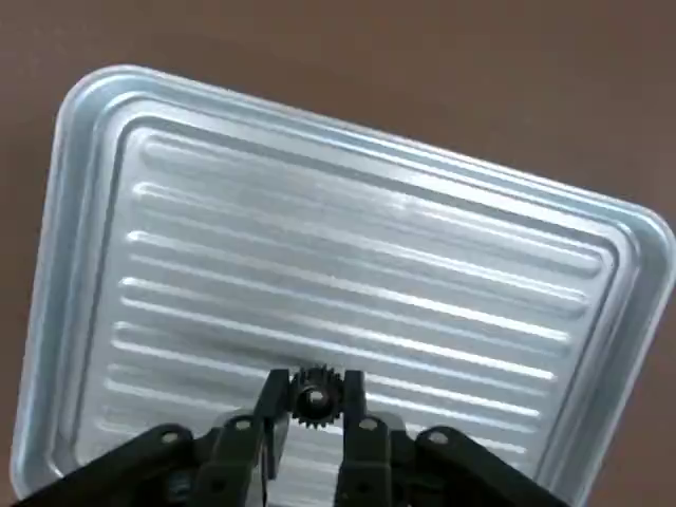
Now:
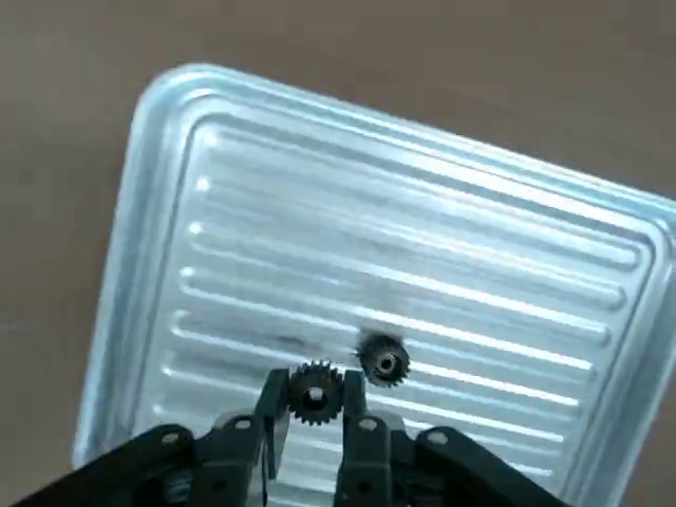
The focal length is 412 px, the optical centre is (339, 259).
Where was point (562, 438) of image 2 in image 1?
[523, 450]
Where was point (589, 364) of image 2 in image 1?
[550, 374]
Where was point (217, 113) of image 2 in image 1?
[149, 117]
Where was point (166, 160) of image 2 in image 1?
[96, 165]
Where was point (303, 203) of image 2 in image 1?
[247, 210]
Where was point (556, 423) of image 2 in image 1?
[516, 434]
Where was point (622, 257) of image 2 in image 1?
[584, 262]
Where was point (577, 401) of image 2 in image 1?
[537, 412]
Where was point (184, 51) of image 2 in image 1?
[114, 47]
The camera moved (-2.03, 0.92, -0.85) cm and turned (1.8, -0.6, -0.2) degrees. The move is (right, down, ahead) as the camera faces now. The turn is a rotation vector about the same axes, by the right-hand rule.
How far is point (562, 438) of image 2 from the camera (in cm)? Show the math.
Match in image 1: (523, 450)
Lens distortion: small
Without the rotation = (523, 450) rotated by (-1.8, 0.6, 0.2) degrees = (530, 468)
Disparity in x = 530 - 562 = -32 px
Pixels from centre = 530 - 339 = 191 px
Depth = (focal length * move right - pixels from centre * move ahead) / disparity = (412 * (-2.03) - 191 * (-0.85)) / (-32) = (-836.36 - (-162.35)) / (-32) = -674.01 / (-32) = 21.1 cm
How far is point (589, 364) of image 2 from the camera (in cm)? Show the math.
Match in image 1: (550, 374)
Lens distortion: small
Without the rotation = (550, 374) rotated by (-1.8, 0.6, 0.2) degrees = (557, 390)
Disparity in x = 557 - 589 = -32 px
Pixels from centre = 557 - 339 = 218 px
Depth = (focal length * move right - pixels from centre * move ahead) / disparity = (412 * (-2.03) - 218 * (-0.85)) / (-32) = (-836.36 - (-185.3)) / (-32) = -651.06 / (-32) = 20.3 cm
